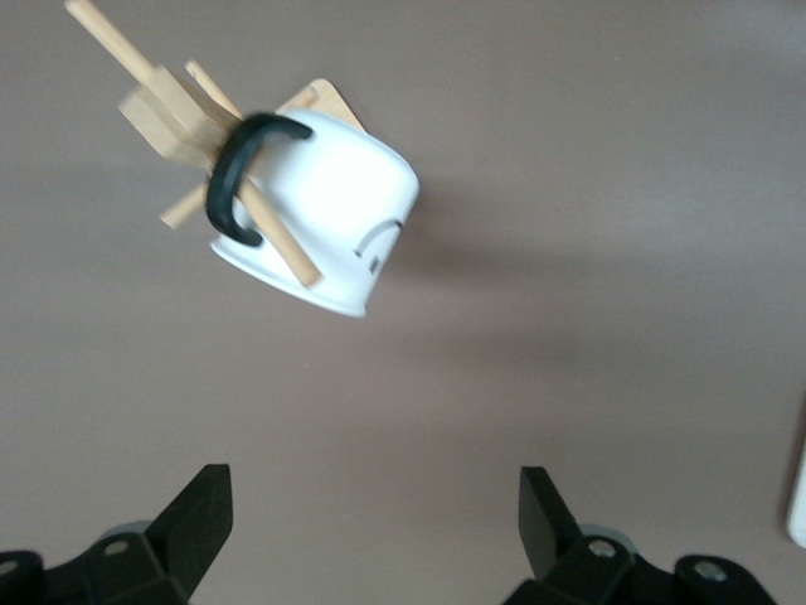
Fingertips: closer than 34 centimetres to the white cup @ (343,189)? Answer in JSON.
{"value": true}
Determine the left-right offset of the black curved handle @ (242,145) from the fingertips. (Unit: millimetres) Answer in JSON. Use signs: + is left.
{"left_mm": 64}
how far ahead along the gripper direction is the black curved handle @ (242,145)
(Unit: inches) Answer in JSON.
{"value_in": 2.6}
